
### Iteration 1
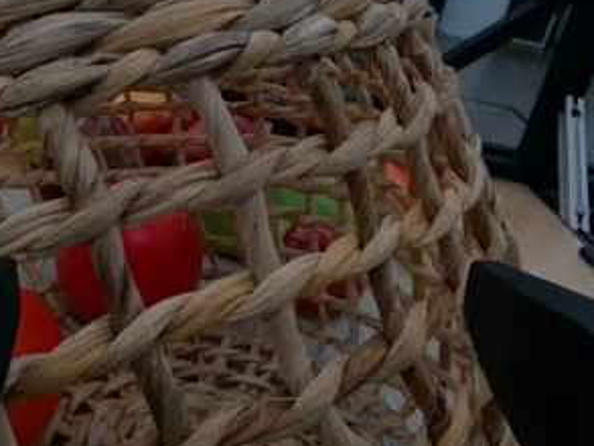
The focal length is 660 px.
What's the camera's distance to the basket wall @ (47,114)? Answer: roughly 10.6 centimetres
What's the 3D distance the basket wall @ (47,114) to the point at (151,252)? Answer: roughly 24.2 centimetres

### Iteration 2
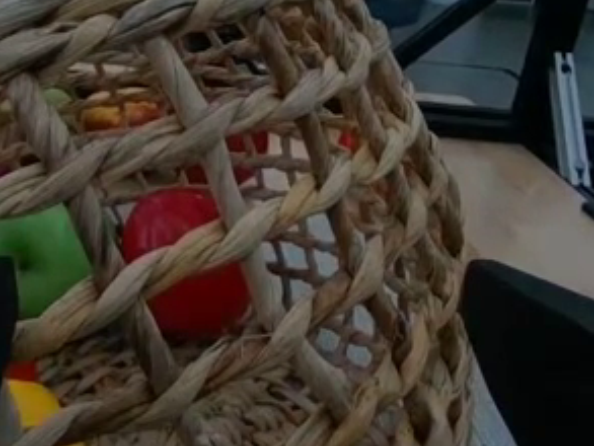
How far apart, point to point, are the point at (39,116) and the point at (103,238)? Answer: roughly 2.3 centimetres

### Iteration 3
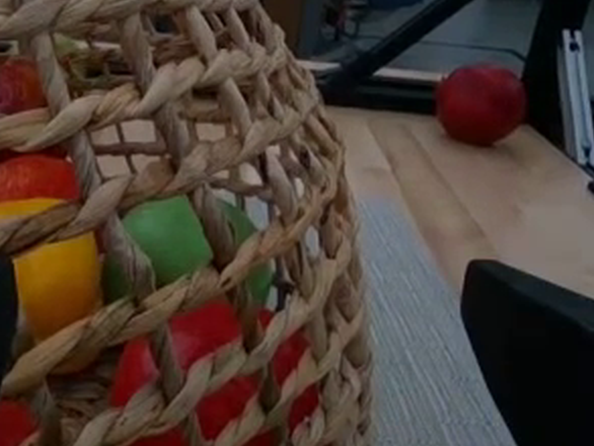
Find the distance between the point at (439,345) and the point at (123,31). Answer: roughly 29.8 centimetres
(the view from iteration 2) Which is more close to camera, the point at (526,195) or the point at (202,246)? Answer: the point at (202,246)
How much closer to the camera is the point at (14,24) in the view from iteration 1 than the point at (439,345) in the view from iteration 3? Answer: 29.0 centimetres
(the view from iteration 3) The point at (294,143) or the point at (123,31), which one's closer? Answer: the point at (123,31)
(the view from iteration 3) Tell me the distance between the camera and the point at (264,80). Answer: roughly 19.0 centimetres
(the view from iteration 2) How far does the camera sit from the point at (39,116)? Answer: roughly 10.0 centimetres
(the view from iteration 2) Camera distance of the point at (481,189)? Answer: roughly 66.0 centimetres
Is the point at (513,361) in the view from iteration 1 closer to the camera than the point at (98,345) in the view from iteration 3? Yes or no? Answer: yes
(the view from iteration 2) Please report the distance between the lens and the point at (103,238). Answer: roughly 9.9 centimetres
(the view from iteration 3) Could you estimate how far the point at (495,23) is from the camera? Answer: roughly 460.7 centimetres
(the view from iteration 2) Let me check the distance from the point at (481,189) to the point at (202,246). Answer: roughly 58.8 centimetres
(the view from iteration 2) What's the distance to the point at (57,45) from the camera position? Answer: roughly 10.4 centimetres
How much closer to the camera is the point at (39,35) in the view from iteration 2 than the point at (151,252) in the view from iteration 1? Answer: 23.9 centimetres
